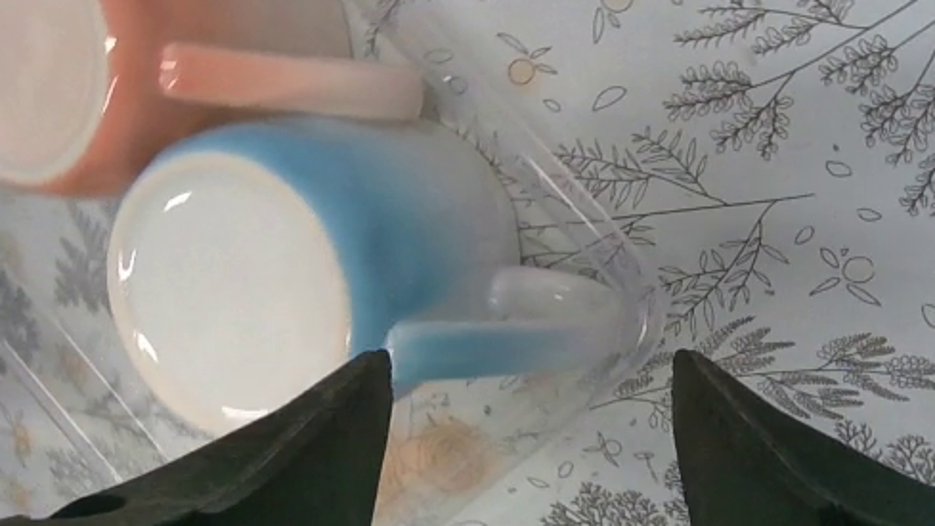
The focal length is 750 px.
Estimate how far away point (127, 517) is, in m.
0.068
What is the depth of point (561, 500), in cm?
26.3
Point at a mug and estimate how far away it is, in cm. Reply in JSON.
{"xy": [291, 245], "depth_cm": 16.7}
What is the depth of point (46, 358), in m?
0.344
